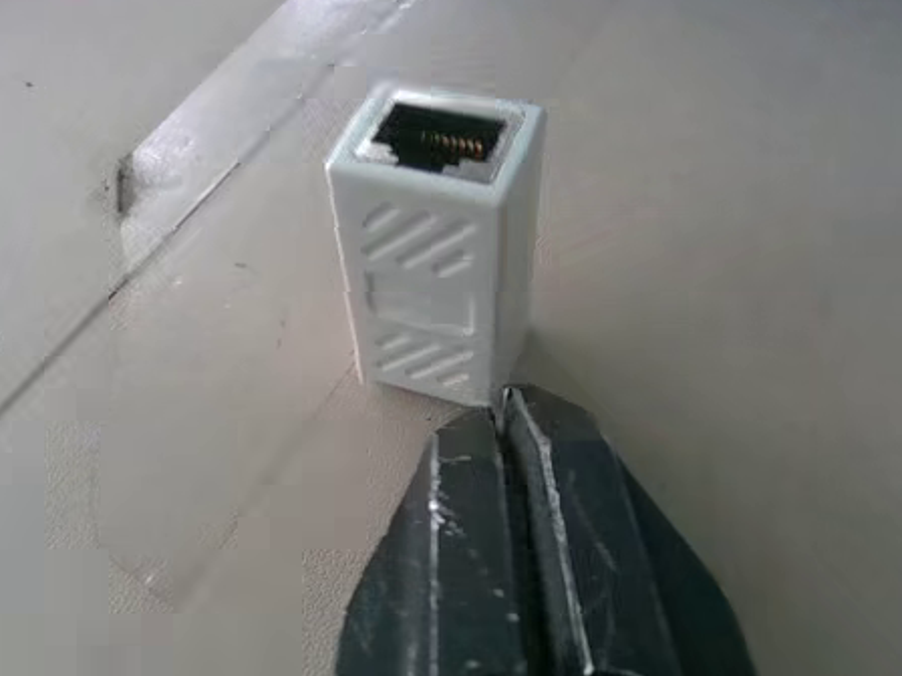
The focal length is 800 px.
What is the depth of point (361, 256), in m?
0.097
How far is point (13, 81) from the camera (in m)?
0.156
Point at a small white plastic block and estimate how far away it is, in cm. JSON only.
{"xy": [433, 167], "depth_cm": 9.1}
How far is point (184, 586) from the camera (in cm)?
10.0
